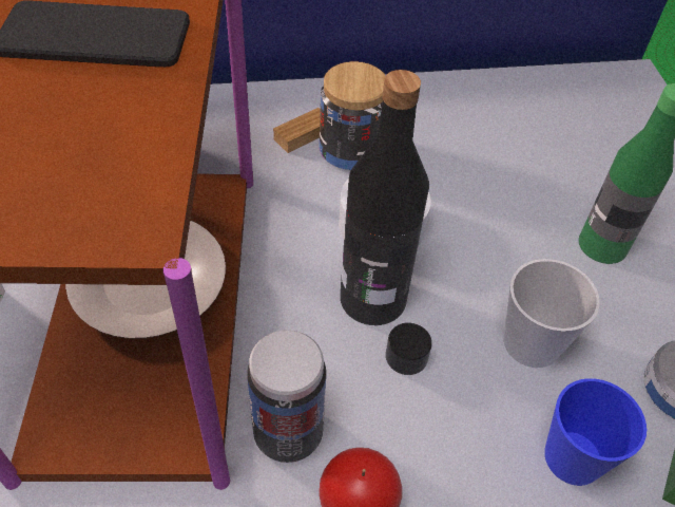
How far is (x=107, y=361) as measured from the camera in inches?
29.19

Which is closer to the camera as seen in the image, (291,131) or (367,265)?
(367,265)

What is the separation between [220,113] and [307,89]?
13.3 cm

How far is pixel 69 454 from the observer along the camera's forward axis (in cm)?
67.8

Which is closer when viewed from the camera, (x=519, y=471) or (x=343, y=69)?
(x=519, y=471)

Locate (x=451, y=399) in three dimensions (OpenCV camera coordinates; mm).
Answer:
(118, 150, 749)

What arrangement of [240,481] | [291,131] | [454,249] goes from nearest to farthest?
1. [240,481]
2. [454,249]
3. [291,131]

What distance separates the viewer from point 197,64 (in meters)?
0.558

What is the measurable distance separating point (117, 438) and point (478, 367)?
0.372 m

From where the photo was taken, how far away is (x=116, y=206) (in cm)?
46.3

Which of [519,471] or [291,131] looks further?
[291,131]

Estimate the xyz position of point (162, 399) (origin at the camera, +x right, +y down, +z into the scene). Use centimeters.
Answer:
(-17.2, 14.4, 71.7)

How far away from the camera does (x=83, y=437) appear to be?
68.9 centimetres

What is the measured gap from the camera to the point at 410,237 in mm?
700

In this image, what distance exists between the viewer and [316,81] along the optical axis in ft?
3.508

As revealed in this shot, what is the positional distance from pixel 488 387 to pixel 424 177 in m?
0.241

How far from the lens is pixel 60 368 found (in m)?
0.735

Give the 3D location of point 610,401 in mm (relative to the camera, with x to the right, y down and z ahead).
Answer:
(255, 139, 681)

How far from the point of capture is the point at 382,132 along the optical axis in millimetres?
625

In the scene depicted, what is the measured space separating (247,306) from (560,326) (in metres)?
0.344

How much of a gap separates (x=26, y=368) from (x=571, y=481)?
21.81 inches

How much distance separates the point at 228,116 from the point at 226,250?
10.07 inches

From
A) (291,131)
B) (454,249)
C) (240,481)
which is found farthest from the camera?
(291,131)
